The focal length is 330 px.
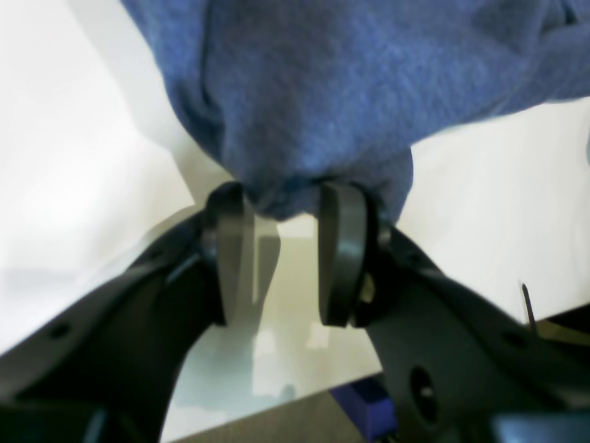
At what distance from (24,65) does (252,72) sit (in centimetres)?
8.1

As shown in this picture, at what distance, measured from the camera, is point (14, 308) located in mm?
122

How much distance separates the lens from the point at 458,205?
0.616 ft

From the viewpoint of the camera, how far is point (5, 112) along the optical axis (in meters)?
0.116

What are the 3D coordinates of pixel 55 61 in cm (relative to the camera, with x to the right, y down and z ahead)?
(-8.7, -5.8, 12.0)

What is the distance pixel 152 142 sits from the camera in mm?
133

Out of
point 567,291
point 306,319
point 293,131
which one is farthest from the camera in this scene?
point 567,291

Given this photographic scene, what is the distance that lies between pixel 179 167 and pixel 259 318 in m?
0.076

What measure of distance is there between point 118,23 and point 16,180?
6.9 centimetres

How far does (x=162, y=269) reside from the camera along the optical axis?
8.0cm

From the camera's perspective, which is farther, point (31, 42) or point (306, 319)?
point (306, 319)

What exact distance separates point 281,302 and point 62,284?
8.9 centimetres

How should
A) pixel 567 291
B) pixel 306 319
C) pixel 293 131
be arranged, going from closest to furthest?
pixel 293 131
pixel 306 319
pixel 567 291

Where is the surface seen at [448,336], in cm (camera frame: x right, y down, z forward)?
(3.0, 2.2, 6.5)

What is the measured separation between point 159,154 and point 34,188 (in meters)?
0.045

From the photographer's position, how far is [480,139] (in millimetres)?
189

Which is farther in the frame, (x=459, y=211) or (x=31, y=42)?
(x=459, y=211)

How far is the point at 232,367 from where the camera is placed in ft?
0.500

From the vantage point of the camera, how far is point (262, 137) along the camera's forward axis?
114mm

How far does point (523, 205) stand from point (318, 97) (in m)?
0.163

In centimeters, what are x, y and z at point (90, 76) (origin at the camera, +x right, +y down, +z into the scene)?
(-7.6, -5.4, 12.4)

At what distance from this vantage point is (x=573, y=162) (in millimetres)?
219

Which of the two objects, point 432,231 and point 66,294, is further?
point 432,231
